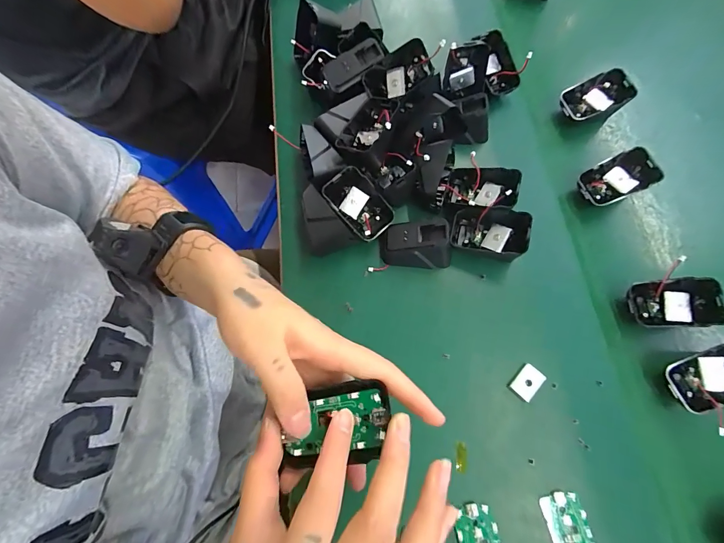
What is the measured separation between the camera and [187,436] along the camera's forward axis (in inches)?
12.39

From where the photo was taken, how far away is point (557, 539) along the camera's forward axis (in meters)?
0.266

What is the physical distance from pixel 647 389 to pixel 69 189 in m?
0.501

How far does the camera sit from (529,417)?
0.298m

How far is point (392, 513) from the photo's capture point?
159 millimetres

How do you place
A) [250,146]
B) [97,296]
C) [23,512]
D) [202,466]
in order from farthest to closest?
1. [250,146]
2. [202,466]
3. [97,296]
4. [23,512]

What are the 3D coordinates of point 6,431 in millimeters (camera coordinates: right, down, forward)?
(-175, 79, 173)

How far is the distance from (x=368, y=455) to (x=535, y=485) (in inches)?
6.90

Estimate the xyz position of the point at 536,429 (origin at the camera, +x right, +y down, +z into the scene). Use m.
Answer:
(0.151, 0.136, 0.294)

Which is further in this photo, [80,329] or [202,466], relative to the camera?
[202,466]

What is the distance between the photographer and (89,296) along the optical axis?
0.695 feet

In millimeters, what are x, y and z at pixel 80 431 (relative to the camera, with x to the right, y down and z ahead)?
(-165, 94, 204)

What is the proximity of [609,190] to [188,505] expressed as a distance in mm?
515

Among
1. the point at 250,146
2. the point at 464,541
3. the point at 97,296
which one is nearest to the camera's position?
the point at 97,296

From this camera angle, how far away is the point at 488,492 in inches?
11.01

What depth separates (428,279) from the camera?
0.341 meters

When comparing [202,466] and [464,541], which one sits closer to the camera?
[464,541]

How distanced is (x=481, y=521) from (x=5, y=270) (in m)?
0.347

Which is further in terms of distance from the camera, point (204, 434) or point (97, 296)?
point (204, 434)

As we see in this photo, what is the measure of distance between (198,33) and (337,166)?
0.357 metres

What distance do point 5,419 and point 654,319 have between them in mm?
468

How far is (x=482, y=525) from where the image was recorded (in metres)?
0.270

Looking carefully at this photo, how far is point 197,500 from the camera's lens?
0.323m
